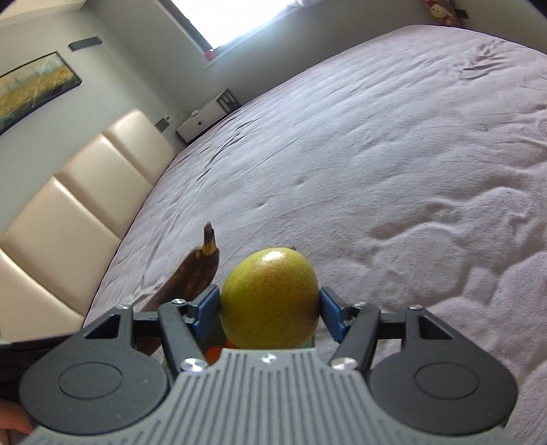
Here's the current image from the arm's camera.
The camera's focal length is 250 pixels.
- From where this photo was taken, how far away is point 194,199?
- 894mm
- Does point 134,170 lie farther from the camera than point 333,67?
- Yep
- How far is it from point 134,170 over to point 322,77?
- 1201mm
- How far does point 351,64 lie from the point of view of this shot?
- 923mm
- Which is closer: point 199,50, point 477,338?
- Point 477,338
